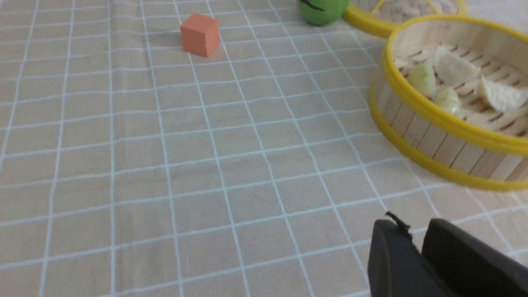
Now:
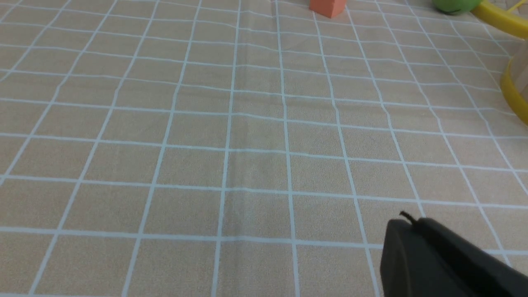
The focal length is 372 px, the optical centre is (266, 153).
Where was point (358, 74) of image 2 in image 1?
[239, 121]
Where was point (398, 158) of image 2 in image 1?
[280, 212]
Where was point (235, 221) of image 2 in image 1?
out of view
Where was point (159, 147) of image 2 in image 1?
[41, 263]
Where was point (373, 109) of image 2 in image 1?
[254, 160]
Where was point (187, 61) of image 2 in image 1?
[61, 148]
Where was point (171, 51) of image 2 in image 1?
[41, 140]
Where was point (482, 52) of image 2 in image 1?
[351, 68]
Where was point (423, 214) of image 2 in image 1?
[304, 269]
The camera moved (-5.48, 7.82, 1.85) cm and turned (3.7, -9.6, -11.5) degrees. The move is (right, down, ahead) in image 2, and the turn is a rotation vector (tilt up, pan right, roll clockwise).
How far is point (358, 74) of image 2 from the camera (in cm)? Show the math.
Match in image 1: (239, 121)
Lens distortion: small
With the camera's turn undone = (239, 121) rotated by (-3.7, 9.6, 11.5) degrees = (306, 146)
Disparity in y = 146 - 74 = 72 px
Pixels from centre = 146 - 153 = -7 px
Depth = (focal length * move down - pixels from centre * move ahead) / disparity = (372 * 7.82 - (-7) * 1.85) / 72 = (2909.04 - (-12.95)) / 72 = 2921.99 / 72 = 40.6 cm
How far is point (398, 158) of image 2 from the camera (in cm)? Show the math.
Match in image 1: (280, 212)
Lens distortion: small
With the camera's turn undone = (280, 212) rotated by (-3.7, 9.6, 11.5) degrees = (329, 246)
Disparity in y = 246 - 158 = 88 px
Pixels from centre = 246 - 153 = 93 px
Depth = (focal length * move down - pixels from centre * move ahead) / disparity = (372 * 7.82 - 93 * 1.85) / 88 = (2909.04 - 172.05) / 88 = 2736.99 / 88 = 31.1 cm
